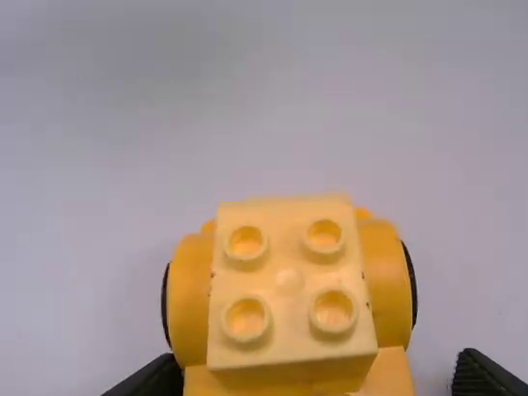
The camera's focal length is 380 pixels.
What is the Euclidean distance from the gripper fingertips to the pale yellow block at (287, 280)?
approx. 3.4 cm
